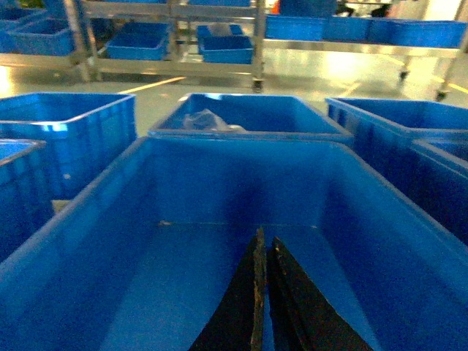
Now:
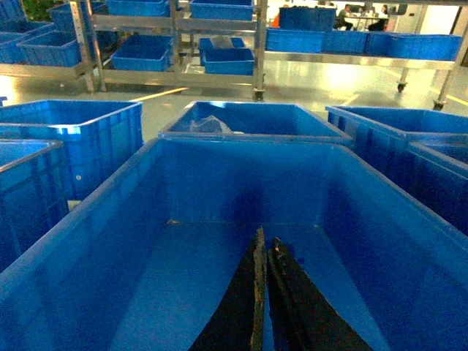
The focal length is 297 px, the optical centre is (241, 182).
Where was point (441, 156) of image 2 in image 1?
[444, 155]
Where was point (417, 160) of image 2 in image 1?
[419, 159]
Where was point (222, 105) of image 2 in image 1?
[218, 97]
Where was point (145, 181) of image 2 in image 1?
[131, 185]
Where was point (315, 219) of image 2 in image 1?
[313, 220]
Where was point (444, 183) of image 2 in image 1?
[450, 185]
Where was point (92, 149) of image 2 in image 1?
[80, 146]
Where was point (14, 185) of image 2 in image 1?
out of view
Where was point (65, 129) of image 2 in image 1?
[50, 126]
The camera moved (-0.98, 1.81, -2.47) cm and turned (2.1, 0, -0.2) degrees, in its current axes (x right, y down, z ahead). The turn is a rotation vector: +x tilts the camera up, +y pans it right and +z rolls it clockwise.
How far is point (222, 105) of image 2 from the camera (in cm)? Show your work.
Match in image 1: (218, 97)
Lens distortion: small
Without the rotation = (218, 97) rotated by (-2.1, 0, 0.2) degrees = (218, 109)
Shift in x = 218 - 222 = -4 px, too small to triangulate
Depth: about 93.6 cm
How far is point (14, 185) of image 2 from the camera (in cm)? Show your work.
Match in image 1: out of view, so can't triangulate
Depth: about 35.5 cm
